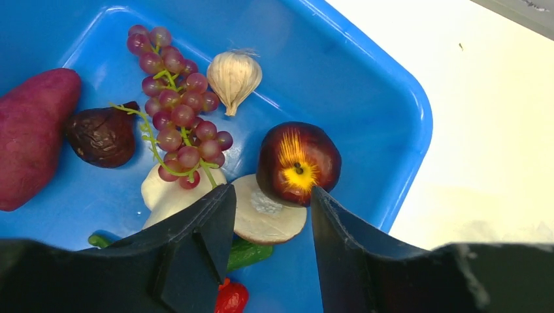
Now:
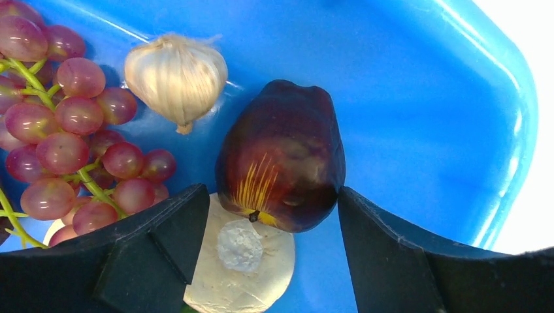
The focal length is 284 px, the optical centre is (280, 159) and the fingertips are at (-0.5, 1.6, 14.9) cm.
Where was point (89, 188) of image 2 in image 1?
[186, 142]
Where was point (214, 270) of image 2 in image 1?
[250, 211]
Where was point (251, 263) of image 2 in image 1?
[275, 211]
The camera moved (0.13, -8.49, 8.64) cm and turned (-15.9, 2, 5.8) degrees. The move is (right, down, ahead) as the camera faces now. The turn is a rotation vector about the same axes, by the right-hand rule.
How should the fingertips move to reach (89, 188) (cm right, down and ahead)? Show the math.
In image 1: (186, 142)
Lens distortion: small
Corrected for the turn = (186, 142) rotated by (15.9, -2, -5.8) degrees = (164, 70)
Shift in y = 70 − 188 = -118 px
Pixels from centre = 70 − 159 = -89 px
Depth = (focal length × move down − pixels from centre × move ahead) ÷ shift = (284 × (-8.49) − (-89) × 8.64) ÷ (-118) = (-2411.16 − (-768.96)) ÷ (-118) = -1642.2 ÷ (-118) = 13.9 cm
Right of the camera ≈ -9.5 cm
Down from the camera ≈ 1.4 cm
From the fingertips = (right, down, depth) − fingertips = (-9.5, 1.4, 13.9) − (-0.5, 1.6, 14.9) = (-9.0, -0.2, -1.0) cm
Between the fingers? no
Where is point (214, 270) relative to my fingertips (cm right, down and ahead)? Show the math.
In image 1: (250, 211)
Lens distortion: small
Corrected for the turn = (250, 211) rotated by (15.9, -2, -5.8) degrees = (242, 135)
Shift in y = 135 − 270 = -135 px
Pixels from centre = 135 − 159 = -24 px
Depth = (focal length × move down − pixels from centre × move ahead) ÷ shift = (284 × (-8.49) − (-24) × 8.64) ÷ (-135) = (-2411.16 − (-207.36)) ÷ (-135) = -2203.8 ÷ (-135) = 16.3 cm
Right of the camera = (x − centre x) × depth ÷ focal length = (214 − 280) × 16.3 ÷ 284 = -3.8 cm
Down from the camera = (y − centre y) × depth ÷ focal length = (270 − 159) × 16.3 ÷ 284 = 6.4 cm
From the fingertips = (right, down, depth) − fingertips = (-3.8, 6.4, 16.3) − (-0.5, 1.6, 14.9) = (-3.3, 4.8, 1.4) cm
Between the fingers? no
